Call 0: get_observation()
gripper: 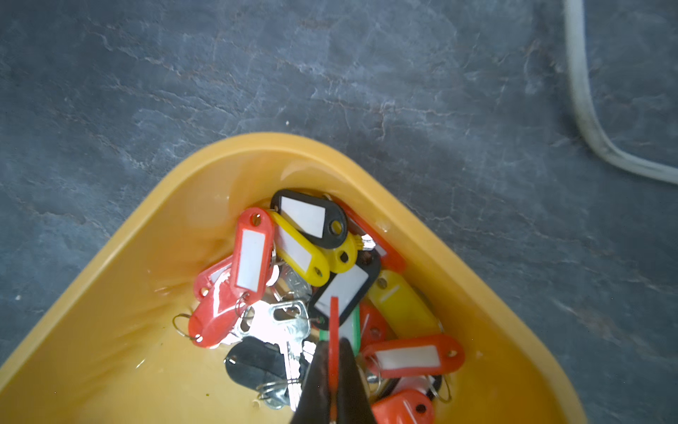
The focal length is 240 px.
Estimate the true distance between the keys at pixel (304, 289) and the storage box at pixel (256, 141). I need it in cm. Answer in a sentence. The distance from the keys at pixel (304, 289) to the storage box at pixel (256, 141) is 8.4 centimetres.
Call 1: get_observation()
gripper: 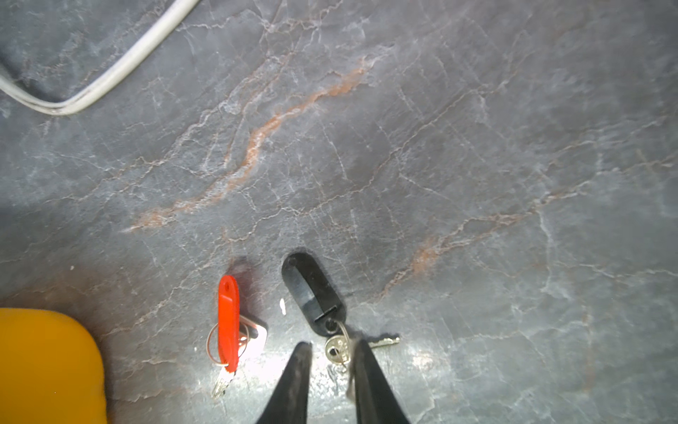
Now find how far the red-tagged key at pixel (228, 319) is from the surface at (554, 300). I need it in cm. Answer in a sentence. The direct distance between the surface at (554, 300) and the red-tagged key at pixel (228, 319) works out to 17.4 centimetres.
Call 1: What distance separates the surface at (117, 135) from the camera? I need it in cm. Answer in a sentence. In camera coordinates, the surface at (117, 135) has a depth of 14.9 centimetres.
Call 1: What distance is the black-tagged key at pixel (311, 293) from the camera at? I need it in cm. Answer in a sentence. Judging by eye, the black-tagged key at pixel (311, 293) is 13.4 centimetres from the camera.
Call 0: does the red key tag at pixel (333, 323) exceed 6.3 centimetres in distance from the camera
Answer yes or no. yes
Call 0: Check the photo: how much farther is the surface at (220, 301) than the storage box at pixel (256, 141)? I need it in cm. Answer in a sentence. From the camera, the surface at (220, 301) is more distant than the storage box at pixel (256, 141) by 5.3 centimetres.
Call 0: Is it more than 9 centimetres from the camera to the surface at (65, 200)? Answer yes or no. yes
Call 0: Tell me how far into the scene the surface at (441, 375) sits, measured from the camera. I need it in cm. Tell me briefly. The surface at (441, 375) is at a depth of 12.2 centimetres.
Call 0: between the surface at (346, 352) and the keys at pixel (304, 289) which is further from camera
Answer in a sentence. Between the surface at (346, 352) and the keys at pixel (304, 289), the one lying at greater depth is the keys at pixel (304, 289).
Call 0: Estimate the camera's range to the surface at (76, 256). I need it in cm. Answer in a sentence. Measured from the camera, the surface at (76, 256) is 15.2 centimetres away.
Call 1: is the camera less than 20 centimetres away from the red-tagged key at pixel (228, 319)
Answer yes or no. yes
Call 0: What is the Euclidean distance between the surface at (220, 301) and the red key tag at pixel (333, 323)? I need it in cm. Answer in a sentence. Going straight from the surface at (220, 301) to the red key tag at pixel (333, 323) covers 7.7 centimetres.
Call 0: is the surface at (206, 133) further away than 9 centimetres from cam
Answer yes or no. yes
